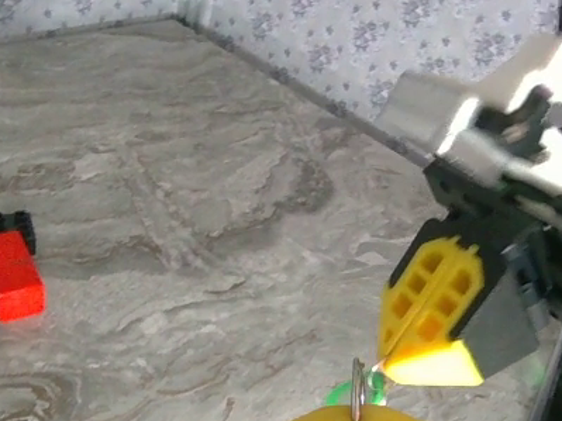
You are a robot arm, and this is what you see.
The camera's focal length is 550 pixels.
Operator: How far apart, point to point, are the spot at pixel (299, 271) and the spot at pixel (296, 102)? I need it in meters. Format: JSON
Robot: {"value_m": 0.347}
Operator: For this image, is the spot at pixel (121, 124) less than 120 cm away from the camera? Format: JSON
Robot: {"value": true}
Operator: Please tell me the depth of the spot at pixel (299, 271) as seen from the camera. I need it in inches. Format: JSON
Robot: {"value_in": 20.6}
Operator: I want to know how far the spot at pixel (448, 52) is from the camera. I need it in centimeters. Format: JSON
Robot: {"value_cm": 75.2}
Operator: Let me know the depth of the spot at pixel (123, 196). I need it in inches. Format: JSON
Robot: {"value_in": 21.4}
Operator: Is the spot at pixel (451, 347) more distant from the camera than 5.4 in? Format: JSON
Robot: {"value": true}
